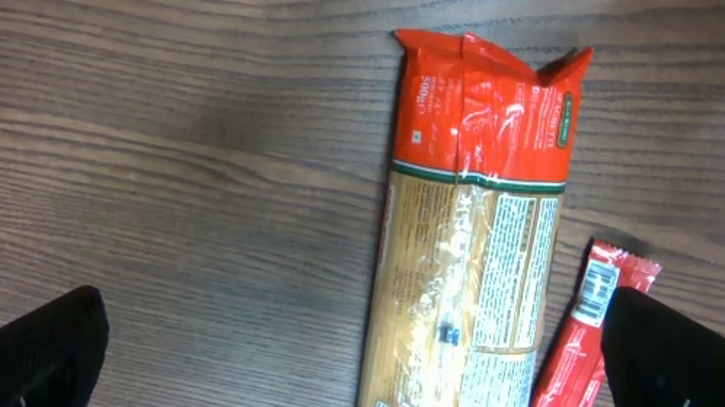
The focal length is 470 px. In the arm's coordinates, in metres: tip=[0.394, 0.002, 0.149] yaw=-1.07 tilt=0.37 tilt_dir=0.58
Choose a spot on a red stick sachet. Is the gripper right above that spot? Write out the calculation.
Red stick sachet: pixel (571, 380)
Where the gripper would land: (355, 185)
Offset right in the image ≈ 0.116 m
Offset up in the image ≈ -0.102 m
Image right, in the arm's axes = (cos(yaw), sin(yaw)) = (cos(-1.07), sin(-1.07)) = (0.480, -0.877)
Image up, in the arm's axes = (-sin(yaw), cos(yaw)) = (0.877, 0.480)
Move = offset right × image right + offset up × image up = 0.116 × (0.480, -0.877) + (-0.102) × (0.877, 0.480) = (-0.034, -0.151) m
Goal = tip + move = (0.394, 0.002) + (-0.034, -0.151) = (0.360, -0.149) m
Distance to move = √((-0.034)² + (-0.151)²) = 0.155 m
Lined up (within 0.02 m)? 0.155 ≥ 0.02, so no
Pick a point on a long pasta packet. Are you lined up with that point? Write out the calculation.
Long pasta packet: pixel (486, 109)
Where the gripper would land: (355, 185)
Offset right in the image ≈ 0.057 m
Offset up in the image ≈ 0.040 m
Image right, in the arm's axes = (cos(yaw), sin(yaw)) = (cos(-1.07), sin(-1.07)) = (0.480, -0.877)
Image up, in the arm's axes = (-sin(yaw), cos(yaw)) = (0.877, 0.480)
Move = offset right × image right + offset up × image up = 0.057 × (0.480, -0.877) + 0.040 × (0.877, 0.480) = (0.062, -0.031) m
Goal = tip + move = (0.394, 0.002) + (0.062, -0.031) = (0.456, -0.029) m
Distance to move = √(0.062² + (-0.031)²) = 0.069 m
Lined up (within 0.02 m)? 0.069 ≥ 0.02, so no
